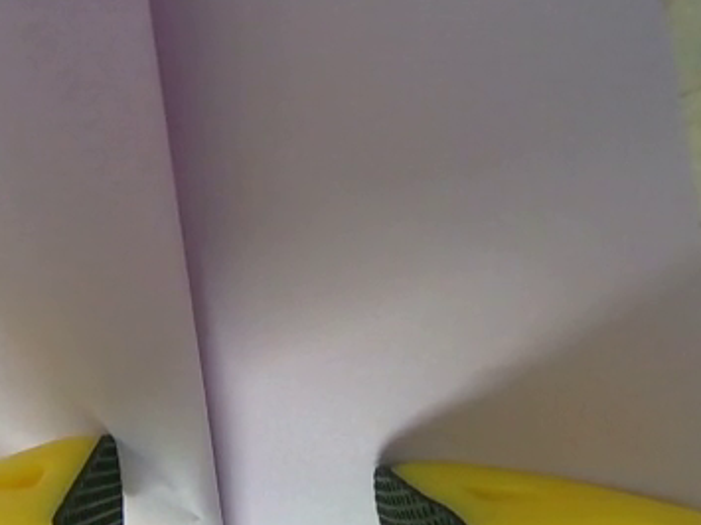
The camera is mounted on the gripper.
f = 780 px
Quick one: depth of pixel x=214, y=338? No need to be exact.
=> 8 centimeters
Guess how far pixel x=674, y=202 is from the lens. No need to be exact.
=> 5 centimeters
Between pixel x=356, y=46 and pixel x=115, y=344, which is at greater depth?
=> Pixel x=115, y=344
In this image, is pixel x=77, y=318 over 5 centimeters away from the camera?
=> Yes
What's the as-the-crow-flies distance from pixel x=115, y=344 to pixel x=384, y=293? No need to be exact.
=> 3 centimeters
